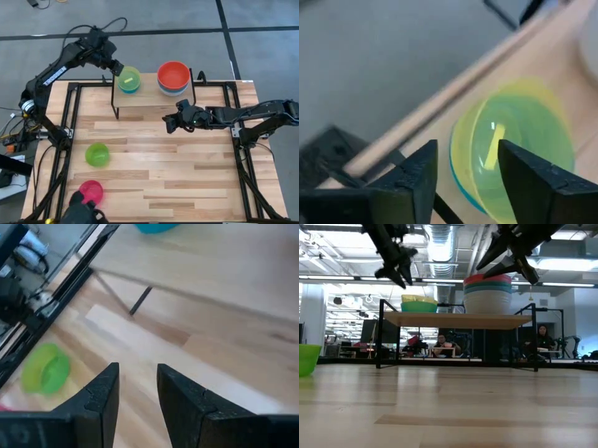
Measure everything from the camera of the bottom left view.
| the lime green bowl at pixel (46, 368) distance along gripper axis (cm) | 34.9 |
| the lime green bowl at pixel (46, 368) lateral offset from jaws (cm; count right as positive) | -19.8 |
